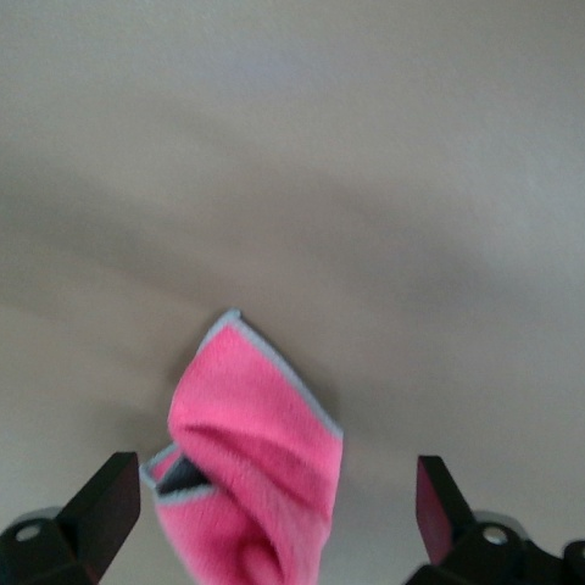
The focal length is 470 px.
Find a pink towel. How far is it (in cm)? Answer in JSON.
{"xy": [244, 482], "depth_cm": 23.9}
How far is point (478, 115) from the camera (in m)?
0.224
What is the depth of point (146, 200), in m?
0.228
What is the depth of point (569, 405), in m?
0.291
